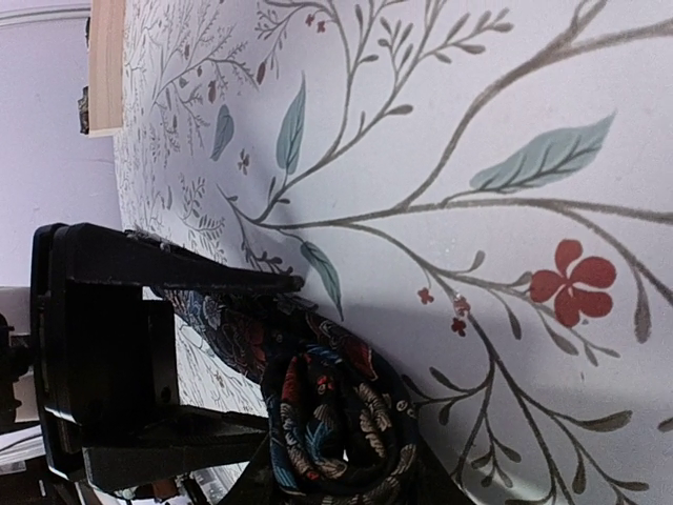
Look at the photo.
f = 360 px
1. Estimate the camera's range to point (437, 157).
Looks like 7.1 cm.
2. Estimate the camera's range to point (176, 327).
Looks like 34.7 cm.
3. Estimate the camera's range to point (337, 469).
Looks like 6.8 cm.
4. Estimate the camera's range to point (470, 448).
Looks like 7.7 cm.
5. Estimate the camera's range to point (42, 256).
Looks like 10.2 cm.
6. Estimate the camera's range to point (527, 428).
Looks like 6.3 cm.
